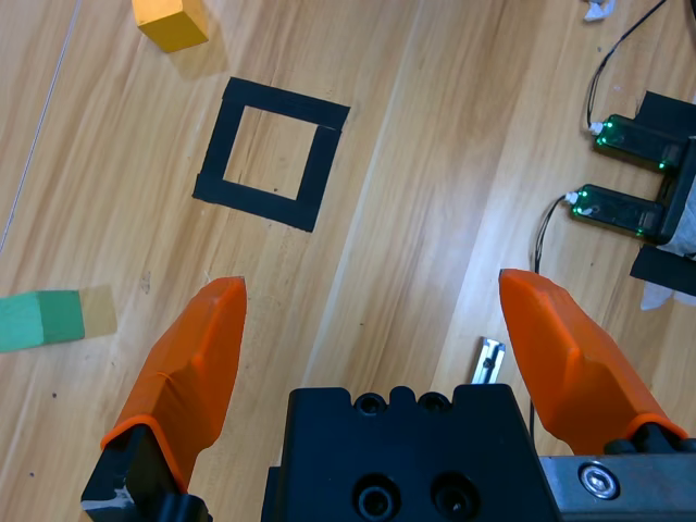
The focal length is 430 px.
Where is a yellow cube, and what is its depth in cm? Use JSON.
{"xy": [170, 22], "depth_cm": 31.8}
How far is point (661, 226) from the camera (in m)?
0.281
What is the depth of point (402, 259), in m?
0.319
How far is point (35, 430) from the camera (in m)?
0.349
